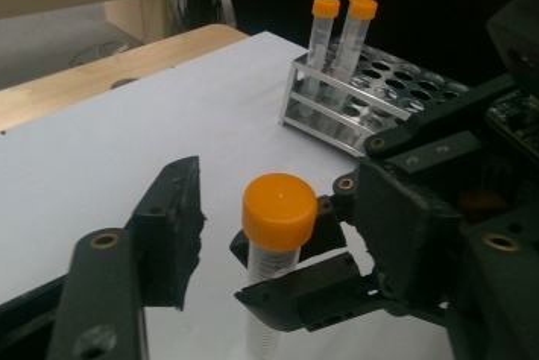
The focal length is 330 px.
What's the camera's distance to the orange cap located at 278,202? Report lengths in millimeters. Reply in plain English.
The z-distance from the camera to the orange cap located at 278,202 is 90 mm.
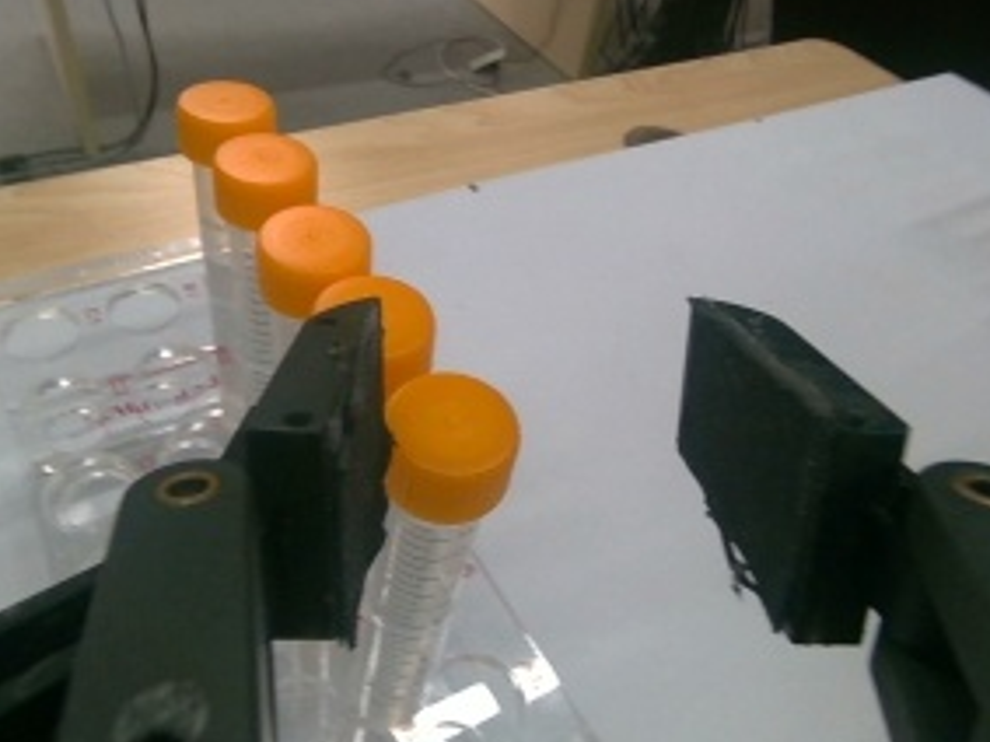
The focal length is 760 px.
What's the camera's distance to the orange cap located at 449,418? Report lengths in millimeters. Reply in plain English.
The z-distance from the camera to the orange cap located at 449,418 is 110 mm.
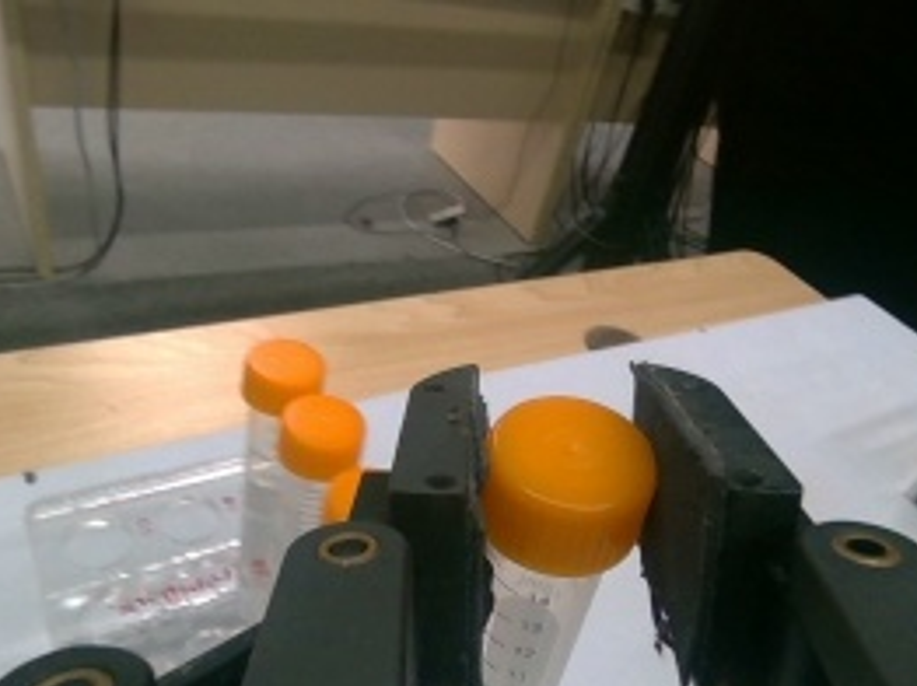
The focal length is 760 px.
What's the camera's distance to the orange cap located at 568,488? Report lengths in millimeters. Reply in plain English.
The z-distance from the camera to the orange cap located at 568,488 is 87 mm.
